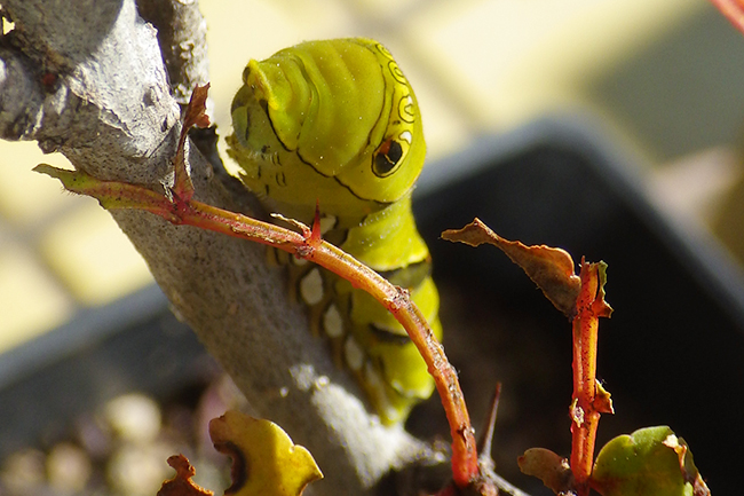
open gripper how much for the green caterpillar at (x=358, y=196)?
1.0 cm
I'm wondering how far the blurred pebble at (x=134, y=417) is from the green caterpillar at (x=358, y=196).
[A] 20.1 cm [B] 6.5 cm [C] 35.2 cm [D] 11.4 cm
[B]
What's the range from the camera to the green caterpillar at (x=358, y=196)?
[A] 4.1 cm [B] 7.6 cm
[B]
